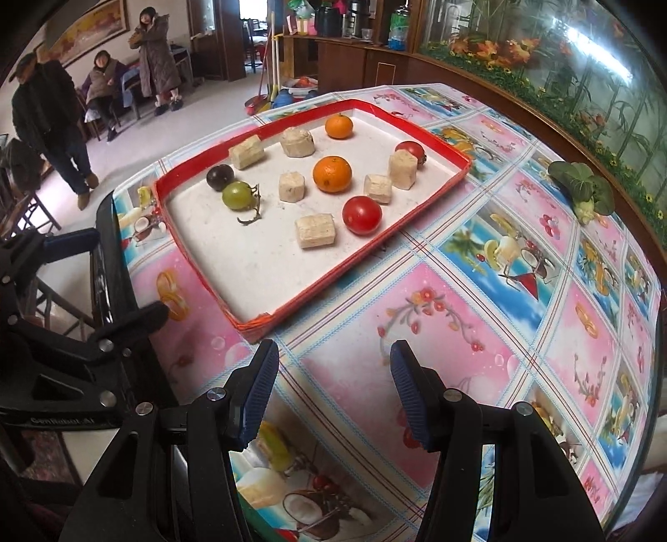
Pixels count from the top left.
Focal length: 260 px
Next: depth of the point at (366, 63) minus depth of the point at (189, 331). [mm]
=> 889 mm
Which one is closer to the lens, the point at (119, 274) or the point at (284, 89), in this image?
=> the point at (119, 274)
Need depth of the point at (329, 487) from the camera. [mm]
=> 114 mm
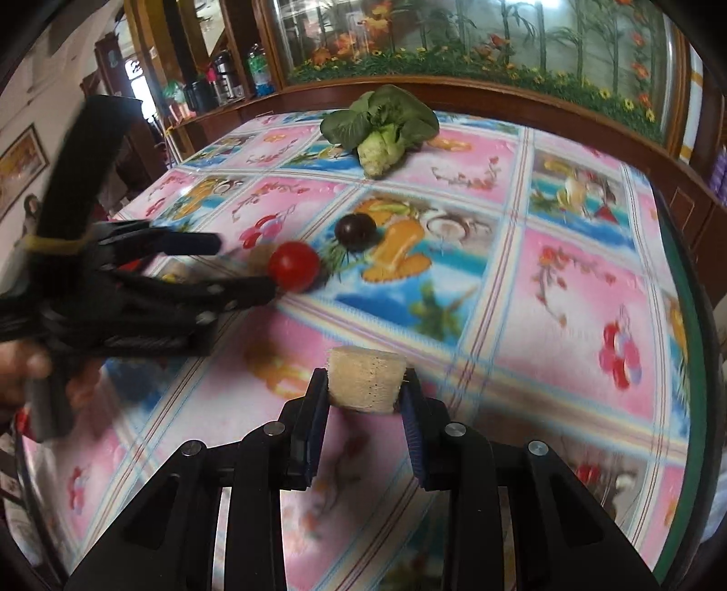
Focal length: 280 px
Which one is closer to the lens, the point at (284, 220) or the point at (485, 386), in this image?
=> the point at (485, 386)
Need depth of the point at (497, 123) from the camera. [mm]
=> 278 mm
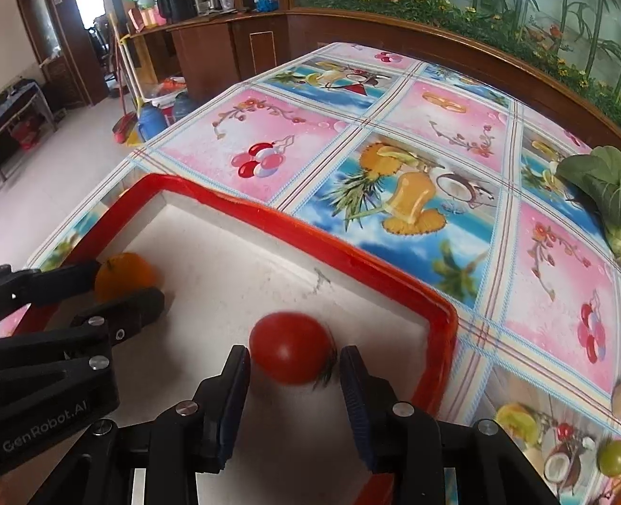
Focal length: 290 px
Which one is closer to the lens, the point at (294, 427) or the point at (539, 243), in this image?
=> the point at (294, 427)
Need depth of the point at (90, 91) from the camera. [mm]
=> 2238 mm
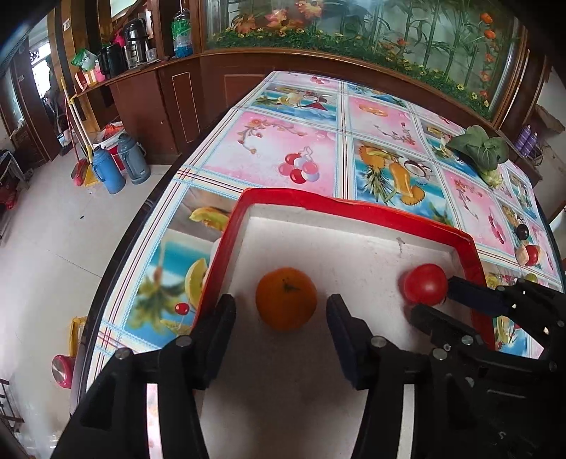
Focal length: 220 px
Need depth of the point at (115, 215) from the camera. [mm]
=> 1066 mm
